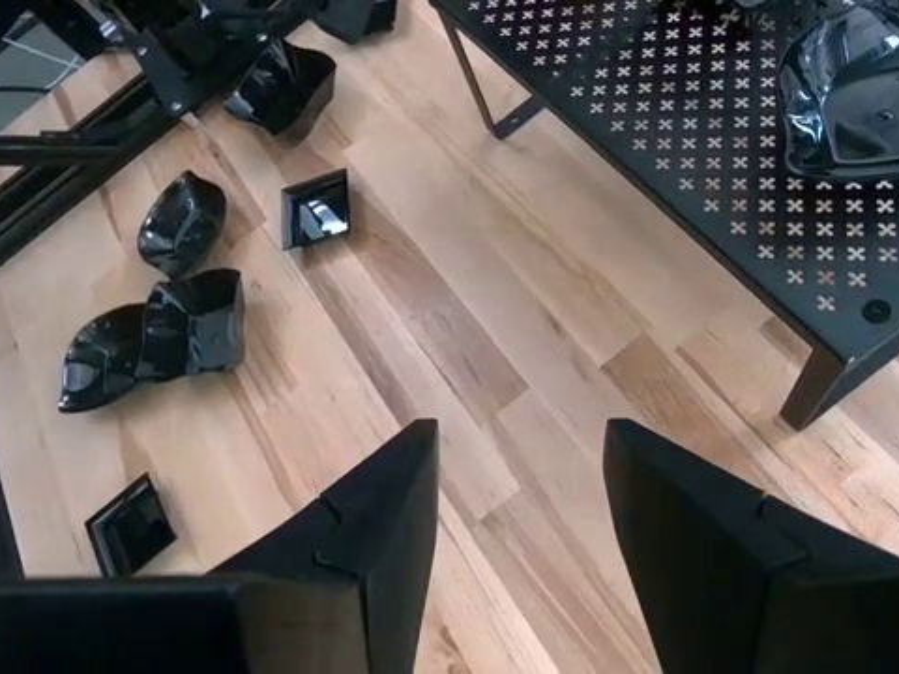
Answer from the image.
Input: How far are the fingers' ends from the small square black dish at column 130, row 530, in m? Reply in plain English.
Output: Measured at the fingertips, my distance to the small square black dish at column 130, row 530 is 0.450 metres.
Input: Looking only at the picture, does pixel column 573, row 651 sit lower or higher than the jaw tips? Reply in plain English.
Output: Pixel column 573, row 651 is lower in the picture.
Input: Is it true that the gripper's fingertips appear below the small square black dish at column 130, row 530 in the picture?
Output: No.
